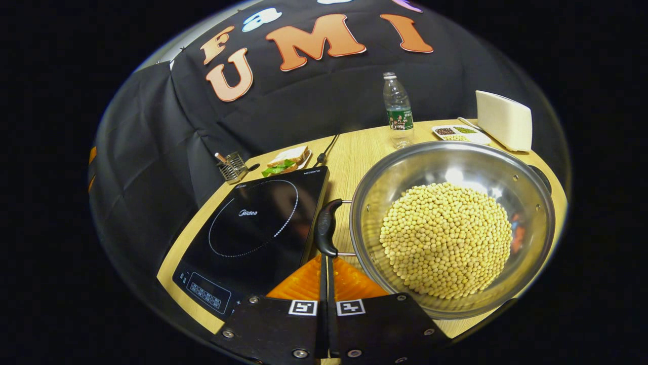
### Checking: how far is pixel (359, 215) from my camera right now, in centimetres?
16.2 centimetres

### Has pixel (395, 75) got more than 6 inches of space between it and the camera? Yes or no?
yes

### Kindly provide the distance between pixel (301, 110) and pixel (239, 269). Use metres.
0.669 metres

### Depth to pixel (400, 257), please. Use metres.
0.156 metres

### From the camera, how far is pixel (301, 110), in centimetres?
61.9 centimetres

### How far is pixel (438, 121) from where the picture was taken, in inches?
18.4 inches

